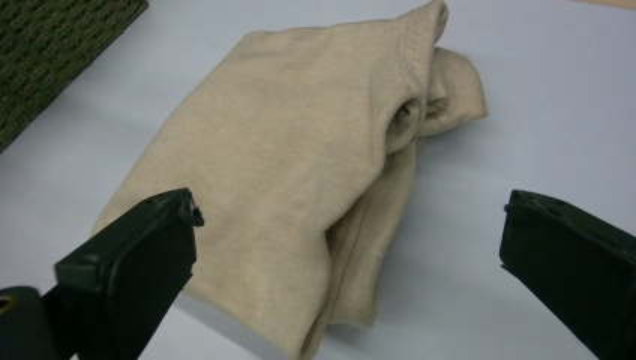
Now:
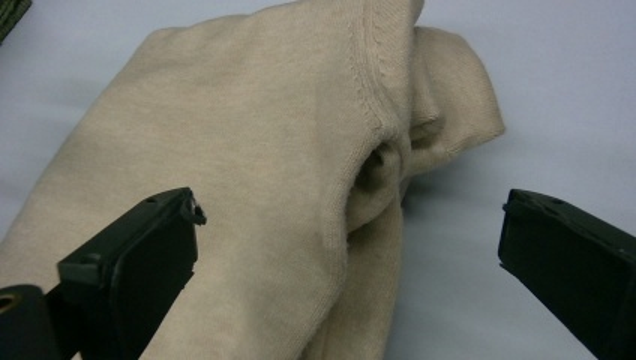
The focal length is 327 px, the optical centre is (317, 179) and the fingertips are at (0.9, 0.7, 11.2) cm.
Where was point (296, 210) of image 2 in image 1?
[352, 140]
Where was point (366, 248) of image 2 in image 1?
[392, 172]
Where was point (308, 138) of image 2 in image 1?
[362, 102]
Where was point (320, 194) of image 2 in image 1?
[368, 131]
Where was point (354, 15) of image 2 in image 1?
[399, 32]
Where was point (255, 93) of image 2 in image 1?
[326, 76]
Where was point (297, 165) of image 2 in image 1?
[353, 117]
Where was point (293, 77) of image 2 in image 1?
[354, 67]
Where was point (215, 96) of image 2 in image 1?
[297, 76]
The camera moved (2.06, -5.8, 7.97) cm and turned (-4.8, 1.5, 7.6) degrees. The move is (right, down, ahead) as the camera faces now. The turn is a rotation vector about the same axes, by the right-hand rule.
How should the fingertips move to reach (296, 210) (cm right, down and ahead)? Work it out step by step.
In image 1: (352, 140)
Lens distortion: small
Without the rotation = (352, 140) rotated by (4.8, -1.5, -7.6) degrees = (336, 108)
Disparity in y = 108 - 210 = -102 px
Pixels from centre = 108 - 179 = -71 px
Depth = (focal length * move down - pixels from centre * move ahead) / disparity = (327 * (-5.8) - (-71) * 7.97) / (-102) = (-1896.6 - (-565.87)) / (-102) = -1330.73 / (-102) = 13.0 cm
Right of the camera = (x - centre x) * depth / focal length = (296 - 317) * 13.0 / 327 = -0.8 cm
Down from the camera = (y - centre y) * depth / focal length = (210 - 179) * 13.0 / 327 = 1.2 cm
Offset = (right, down, depth) - fingertips = (-0.8, 1.2, 13.0) - (0.9, 0.7, 11.2) = (-1.7, 0.5, 1.8) cm
Between the fingers? no
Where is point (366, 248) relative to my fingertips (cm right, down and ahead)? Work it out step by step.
In image 1: (392, 172)
Lens distortion: small
Without the rotation = (392, 172) rotated by (4.8, -1.5, -7.6) degrees = (380, 135)
Disparity in y = 135 - 248 = -113 px
Pixels from centre = 135 - 179 = -44 px
Depth = (focal length * move down - pixels from centre * move ahead) / disparity = (327 * (-5.8) - (-44) * 7.97) / (-113) = (-1896.6 - (-350.68)) / (-113) = -1545.92 / (-113) = 13.7 cm
Right of the camera = (x - centre x) * depth / focal length = (366 - 317) * 13.7 / 327 = 2.1 cm
Down from the camera = (y - centre y) * depth / focal length = (248 - 179) * 13.7 / 327 = 2.9 cm
Offset = (right, down, depth) - fingertips = (2.1, 2.9, 13.7) - (0.9, 0.7, 11.2) = (1.2, 2.2, 2.5) cm
Between the fingers? no
